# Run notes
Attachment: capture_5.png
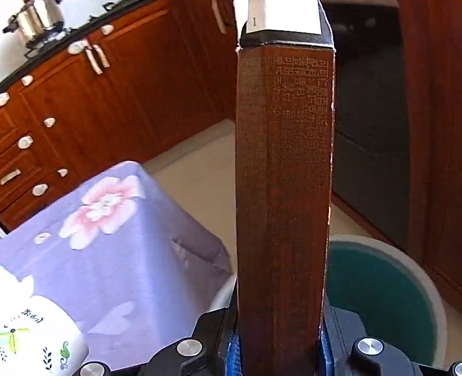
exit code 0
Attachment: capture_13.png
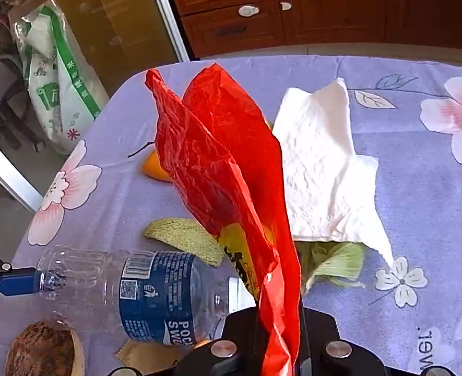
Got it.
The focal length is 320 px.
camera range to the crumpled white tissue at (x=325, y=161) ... 8 inches.
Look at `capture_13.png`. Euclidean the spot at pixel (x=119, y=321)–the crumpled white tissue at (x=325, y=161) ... 7 inches.
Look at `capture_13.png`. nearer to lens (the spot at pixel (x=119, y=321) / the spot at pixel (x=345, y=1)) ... The spot at pixel (x=119, y=321).
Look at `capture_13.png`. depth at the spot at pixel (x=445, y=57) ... 39 inches.
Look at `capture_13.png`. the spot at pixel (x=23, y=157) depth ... 58 inches.
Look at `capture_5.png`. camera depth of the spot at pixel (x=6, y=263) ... 18 inches.
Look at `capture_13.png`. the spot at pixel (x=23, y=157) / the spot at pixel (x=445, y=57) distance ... 81 inches.
